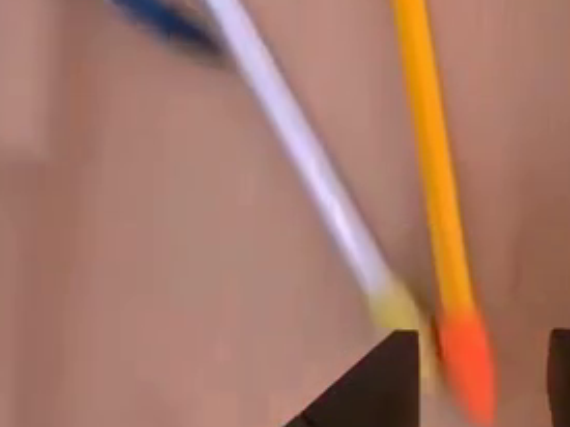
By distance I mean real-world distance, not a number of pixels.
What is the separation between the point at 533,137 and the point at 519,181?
0.010m

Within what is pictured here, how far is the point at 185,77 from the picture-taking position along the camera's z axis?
167mm

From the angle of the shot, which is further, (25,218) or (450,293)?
(25,218)

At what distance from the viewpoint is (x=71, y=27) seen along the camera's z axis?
6.94 inches

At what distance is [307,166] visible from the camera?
0.504 feet

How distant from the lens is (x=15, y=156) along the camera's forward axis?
0.594 feet

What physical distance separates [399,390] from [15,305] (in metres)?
0.129

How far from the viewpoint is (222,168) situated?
0.540 ft

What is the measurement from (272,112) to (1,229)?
0.247 ft

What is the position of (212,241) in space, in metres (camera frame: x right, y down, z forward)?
(-0.016, 0.007, 0.166)

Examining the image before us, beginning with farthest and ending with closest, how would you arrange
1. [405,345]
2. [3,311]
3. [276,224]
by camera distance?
[3,311] > [276,224] > [405,345]

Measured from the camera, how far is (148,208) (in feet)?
0.559

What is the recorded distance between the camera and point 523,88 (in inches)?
5.63

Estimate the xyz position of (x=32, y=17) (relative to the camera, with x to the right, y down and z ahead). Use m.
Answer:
(-0.059, -0.047, 0.179)

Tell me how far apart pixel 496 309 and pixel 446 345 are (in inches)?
0.55

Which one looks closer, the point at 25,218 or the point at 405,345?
the point at 405,345

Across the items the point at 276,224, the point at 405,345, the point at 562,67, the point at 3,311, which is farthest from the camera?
the point at 3,311

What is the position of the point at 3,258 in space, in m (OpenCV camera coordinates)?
(-0.067, 0.011, 0.182)

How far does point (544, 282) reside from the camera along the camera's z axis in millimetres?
142

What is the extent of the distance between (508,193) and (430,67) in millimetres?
33

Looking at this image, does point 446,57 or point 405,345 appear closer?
point 405,345

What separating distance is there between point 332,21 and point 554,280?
77 millimetres

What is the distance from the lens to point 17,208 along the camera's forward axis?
181mm
